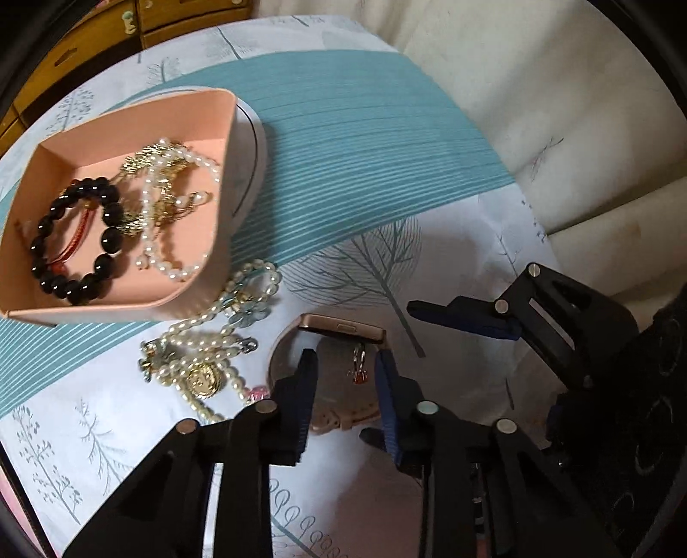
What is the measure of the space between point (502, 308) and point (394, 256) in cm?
7.6

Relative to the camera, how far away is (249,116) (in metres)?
0.162

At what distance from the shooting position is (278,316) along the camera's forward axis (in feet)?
0.455

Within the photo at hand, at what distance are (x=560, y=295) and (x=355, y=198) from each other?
13.7 cm

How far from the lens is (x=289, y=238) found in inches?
5.89

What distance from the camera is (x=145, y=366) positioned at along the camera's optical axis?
3.97 inches

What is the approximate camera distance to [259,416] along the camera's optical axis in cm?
7.2

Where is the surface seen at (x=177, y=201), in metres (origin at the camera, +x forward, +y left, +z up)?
(0.129, 0.098, 0.054)

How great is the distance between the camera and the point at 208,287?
0.359 ft

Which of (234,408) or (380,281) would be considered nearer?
(234,408)

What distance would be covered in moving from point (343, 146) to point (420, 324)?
0.453 feet

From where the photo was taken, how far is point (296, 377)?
95 mm

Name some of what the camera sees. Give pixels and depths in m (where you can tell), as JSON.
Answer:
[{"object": "white leaf-print cloth", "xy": [387, 266], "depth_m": 0.161}, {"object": "black bead bracelet", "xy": [77, 241]}, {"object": "pink tray", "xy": [129, 305]}, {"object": "cream sofa", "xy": [537, 86]}, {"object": "teal striped band", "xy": [344, 150]}, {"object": "small red earring", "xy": [360, 365], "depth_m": 0.135}]

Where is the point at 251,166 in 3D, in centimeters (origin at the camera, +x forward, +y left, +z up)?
(15.3, 6.0, 8.2)

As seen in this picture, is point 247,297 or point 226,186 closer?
point 226,186

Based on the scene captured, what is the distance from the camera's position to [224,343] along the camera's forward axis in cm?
12.5

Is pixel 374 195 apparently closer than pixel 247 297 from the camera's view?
No

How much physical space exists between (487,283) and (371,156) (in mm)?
131
